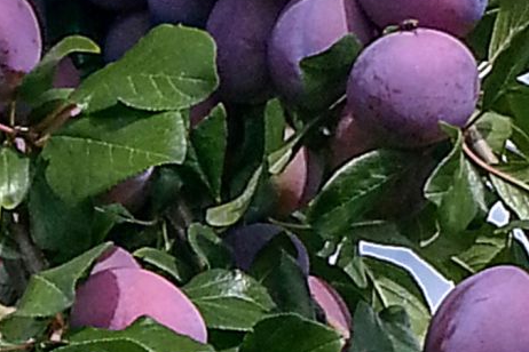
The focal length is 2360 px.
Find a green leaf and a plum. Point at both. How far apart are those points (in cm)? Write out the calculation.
Green leaf: at (156, 72), depth ≈ 75.5 cm
Plum: at (491, 337), depth ≈ 73.5 cm
Offset across the image ≈ 13.4 cm
Depth offset = 75.5 - 73.5 = 2.0 cm
Distance = √(offset across the image² + depth offset²) = √(13.4² + 2.0²) = 13.5 cm
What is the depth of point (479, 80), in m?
0.77
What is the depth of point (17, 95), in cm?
77.5
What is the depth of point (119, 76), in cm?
75.8
